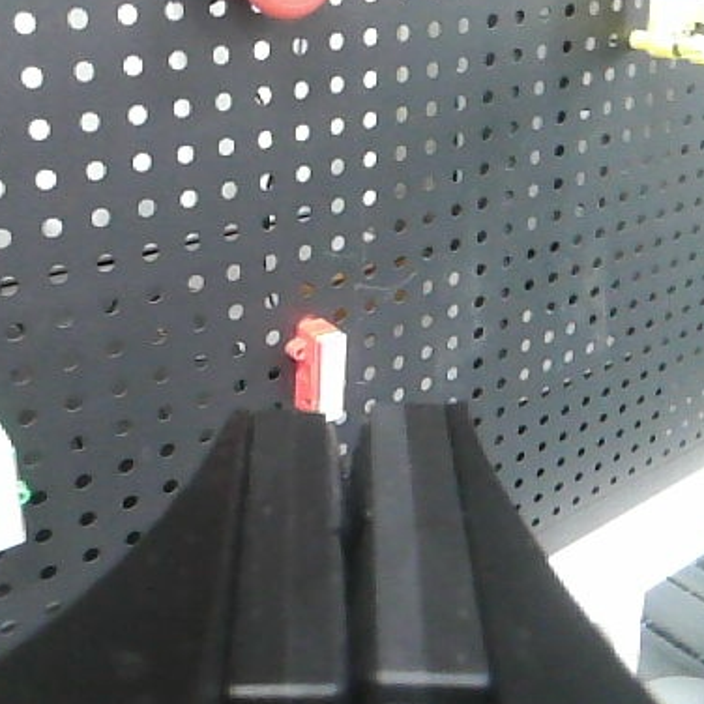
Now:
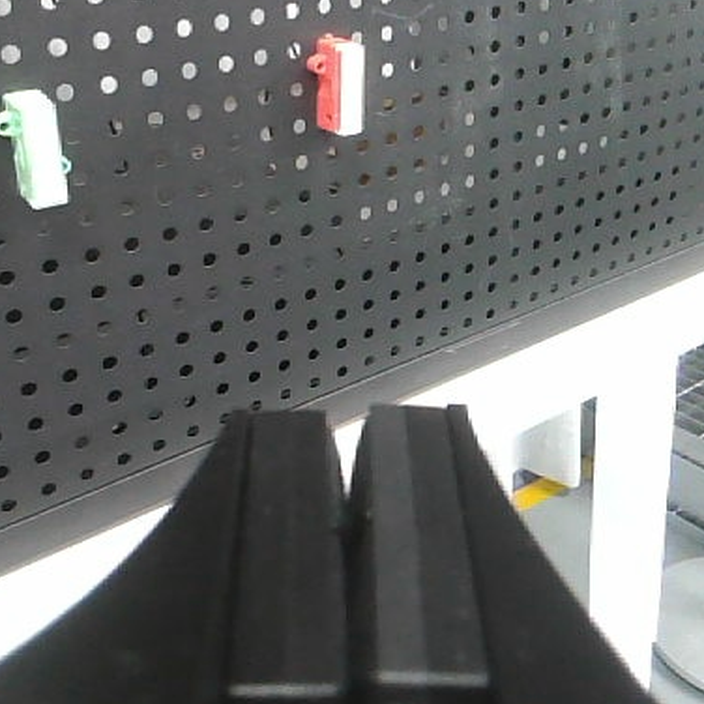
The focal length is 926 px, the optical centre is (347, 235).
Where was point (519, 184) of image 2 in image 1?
[502, 428]
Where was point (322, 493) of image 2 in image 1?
on the gripper
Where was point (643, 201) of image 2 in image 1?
[626, 424]
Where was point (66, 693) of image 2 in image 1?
on the gripper
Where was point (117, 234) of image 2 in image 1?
[77, 548]
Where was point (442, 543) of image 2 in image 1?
on the gripper
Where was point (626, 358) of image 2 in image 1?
[608, 590]
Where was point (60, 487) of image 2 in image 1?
out of view
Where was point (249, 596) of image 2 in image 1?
on the gripper
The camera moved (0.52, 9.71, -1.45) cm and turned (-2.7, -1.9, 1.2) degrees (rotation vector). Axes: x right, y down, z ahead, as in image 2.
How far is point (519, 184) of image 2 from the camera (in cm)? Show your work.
Same point in image 1: (502, 428)
Lens distortion: small
With the camera's turn undone = (502, 428) rotated by (2.7, 1.9, -1.2) degrees = (536, 380)
Shift in y = 380 − 184 = 196 px
Pixels from centre = 380 − 235 = 145 px
Depth = (focal length × move down − pixels from centre × move ahead) / shift = (926 × 9.71 − 145 × (-1.45)) / 196 = (8991.46 − (-210.25)) / 196 = 9201.71 / 196 = 46.9 cm
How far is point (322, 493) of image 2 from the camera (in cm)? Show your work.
Same point in image 1: it moves with the camera, so can't triangulate
Estimated depth ≈ 9.2 cm
